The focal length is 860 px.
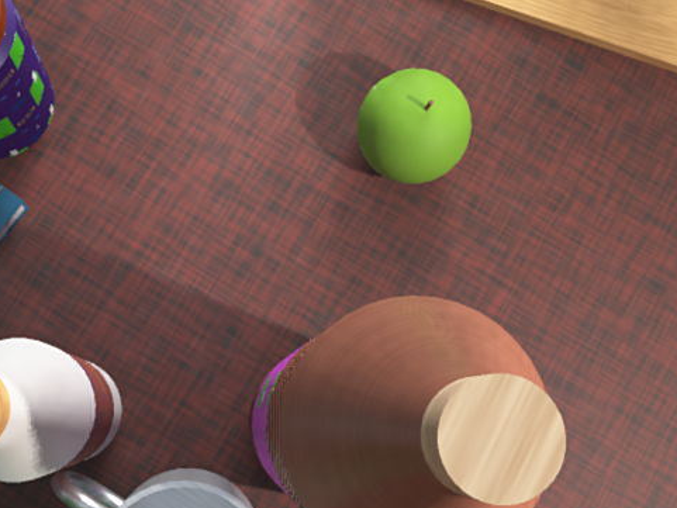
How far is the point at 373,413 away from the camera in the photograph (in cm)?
23.4

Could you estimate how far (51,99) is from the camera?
1.629 feet

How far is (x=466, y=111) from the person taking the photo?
0.49 metres

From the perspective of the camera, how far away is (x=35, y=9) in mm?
520

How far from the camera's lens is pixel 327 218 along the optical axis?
20.60 inches

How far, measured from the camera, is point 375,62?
0.55m

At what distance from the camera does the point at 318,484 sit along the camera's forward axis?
0.25 meters
